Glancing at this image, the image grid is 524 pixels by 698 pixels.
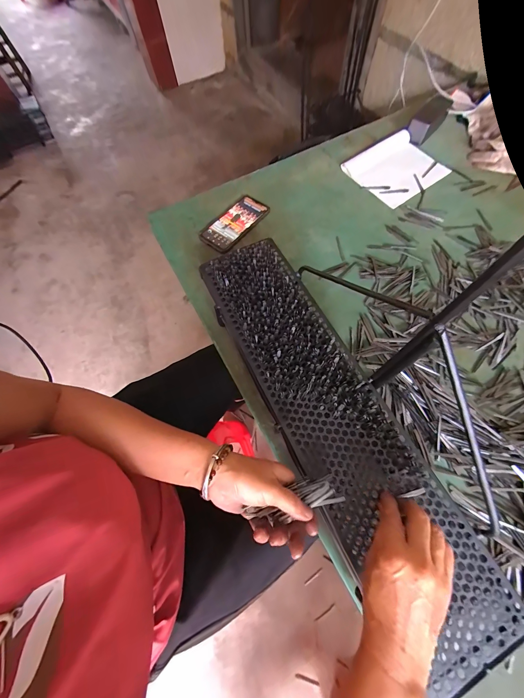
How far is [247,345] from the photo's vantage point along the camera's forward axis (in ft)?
1.33

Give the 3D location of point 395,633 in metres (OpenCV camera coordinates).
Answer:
(0.111, 0.237, 0.222)

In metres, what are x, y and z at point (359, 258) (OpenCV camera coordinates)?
(0.205, -0.191, 0.560)

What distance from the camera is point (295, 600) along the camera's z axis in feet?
2.71

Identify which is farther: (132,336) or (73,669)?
(132,336)

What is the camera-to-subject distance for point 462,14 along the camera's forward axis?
0.86 metres

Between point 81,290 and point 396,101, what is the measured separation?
4.969 ft

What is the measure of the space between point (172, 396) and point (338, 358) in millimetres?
376

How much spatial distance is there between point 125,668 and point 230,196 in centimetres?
75.0

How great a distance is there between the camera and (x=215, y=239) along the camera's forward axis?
572 mm

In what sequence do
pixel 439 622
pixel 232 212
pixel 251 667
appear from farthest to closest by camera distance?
pixel 251 667, pixel 232 212, pixel 439 622

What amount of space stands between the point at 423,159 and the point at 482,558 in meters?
0.81

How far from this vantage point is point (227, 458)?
28.6cm

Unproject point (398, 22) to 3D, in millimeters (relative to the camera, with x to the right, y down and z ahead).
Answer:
(502, -1198, 977)

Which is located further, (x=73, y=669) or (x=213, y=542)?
(x=213, y=542)

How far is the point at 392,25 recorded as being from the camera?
993mm

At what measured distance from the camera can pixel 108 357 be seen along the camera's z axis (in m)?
1.18

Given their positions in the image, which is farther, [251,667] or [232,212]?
[251,667]

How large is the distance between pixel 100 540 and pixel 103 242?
1.51 metres

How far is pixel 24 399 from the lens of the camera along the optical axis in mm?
270

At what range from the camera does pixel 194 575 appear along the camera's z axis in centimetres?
36.7

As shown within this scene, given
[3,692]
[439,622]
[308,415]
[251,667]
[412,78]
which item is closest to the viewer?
[3,692]

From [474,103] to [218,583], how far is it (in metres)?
1.22
